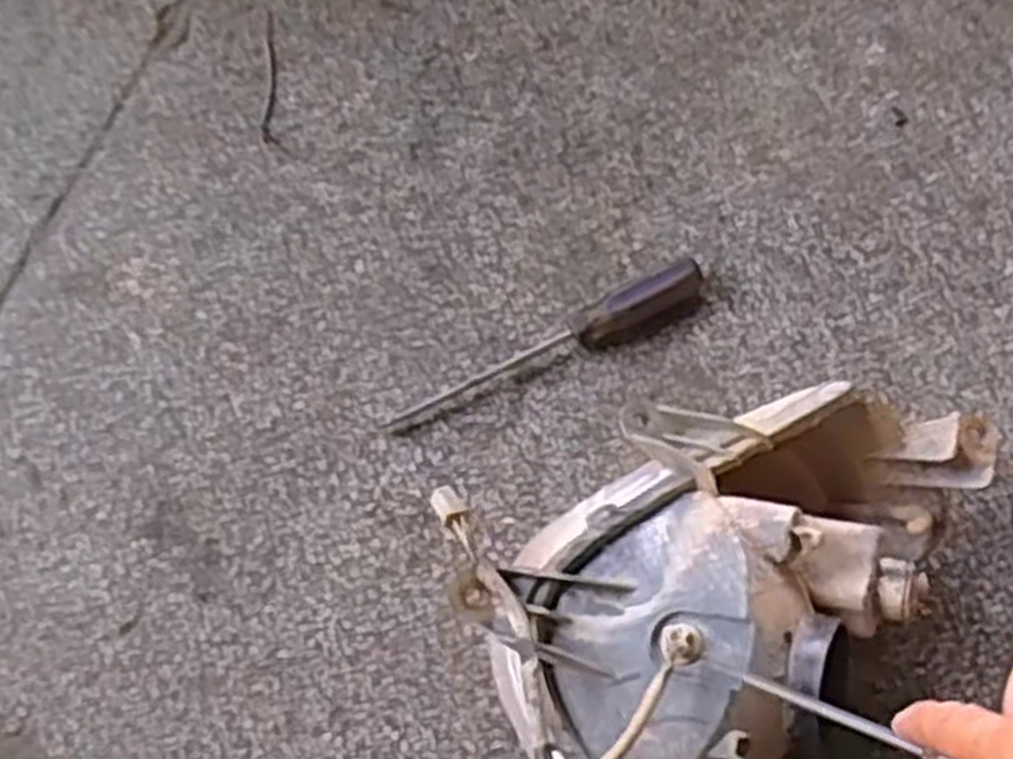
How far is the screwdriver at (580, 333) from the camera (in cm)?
68.5
